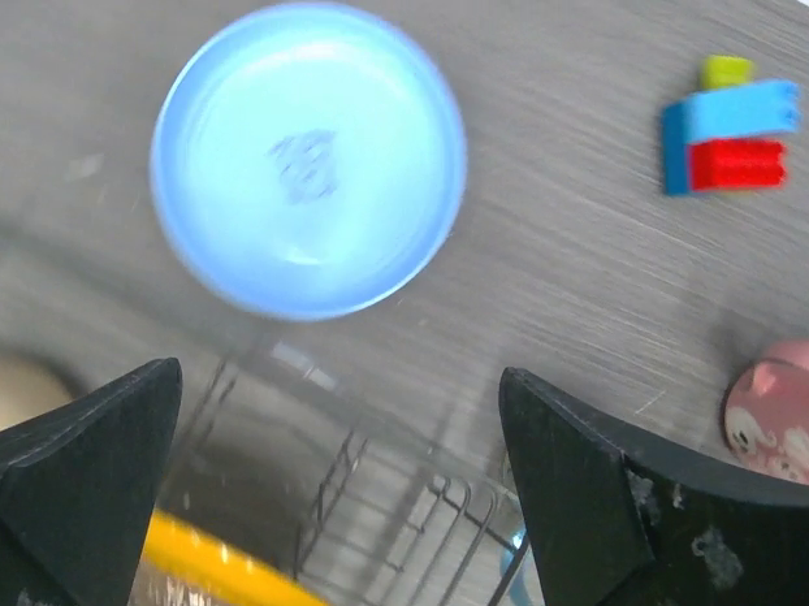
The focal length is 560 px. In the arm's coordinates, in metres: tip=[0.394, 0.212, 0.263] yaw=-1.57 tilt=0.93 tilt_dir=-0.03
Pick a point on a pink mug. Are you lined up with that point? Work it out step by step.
Pink mug: at (808, 416)
Going straight down, the gripper lands at: (326, 354)
Error right in the picture ~ 0.291 m
Error up in the picture ~ -0.034 m
Picture right, in the arm's axes = (cos(yaw), sin(yaw)) = (cos(-1.57), sin(-1.57)) = (0.001, -1.000)
Picture up, in the arm's axes = (-sin(yaw), cos(yaw)) = (1.000, 0.001)
Move = error right * picture right + error up * picture up = 0.291 * (0.001, -1.000) + (-0.034) * (1.000, 0.001) = (-0.034, -0.291) m
Target = tip + move = (0.394, 0.212) + (-0.034, -0.291) = (0.360, -0.079) m
Length of the move = sqrt((-0.034)**2 + (-0.291)**2) = 0.293 m
Lined up (within 0.02 m)? 0.293 >= 0.02, so no
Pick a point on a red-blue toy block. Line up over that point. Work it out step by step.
Red-blue toy block: at (731, 137)
Going straight down, the gripper lands at: (326, 354)
Error right in the picture ~ 0.264 m
Error up in the picture ~ 0.145 m
Picture right, in the arm's axes = (cos(yaw), sin(yaw)) = (cos(-1.57), sin(-1.57)) = (0.001, -1.000)
Picture up, in the arm's axes = (-sin(yaw), cos(yaw)) = (1.000, 0.001)
Move = error right * picture right + error up * picture up = 0.264 * (0.001, -1.000) + 0.145 * (1.000, 0.001) = (0.145, -0.264) m
Target = tip + move = (0.394, 0.212) + (0.145, -0.264) = (0.539, -0.052) m
Length of the move = sqrt(0.145**2 + (-0.264)**2) = 0.301 m
Lined up already (within 0.02 m)? 0.301 >= 0.02, so no
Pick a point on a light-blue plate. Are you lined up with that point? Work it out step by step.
Light-blue plate: at (308, 156)
Going straight down, the gripper lands at: (326, 354)
Error right in the picture ~ -0.013 m
Error up in the picture ~ 0.136 m
Picture right, in the arm's axes = (cos(yaw), sin(yaw)) = (cos(-1.57), sin(-1.57)) = (0.001, -1.000)
Picture up, in the arm's axes = (-sin(yaw), cos(yaw)) = (1.000, 0.001)
Move = error right * picture right + error up * picture up = -0.013 * (0.001, -1.000) + 0.136 * (1.000, 0.001) = (0.136, 0.013) m
Target = tip + move = (0.394, 0.212) + (0.136, 0.013) = (0.530, 0.225) m
Length of the move = sqrt(0.136**2 + 0.013**2) = 0.137 m
Lined up (within 0.02 m)? 0.137 >= 0.02, so no
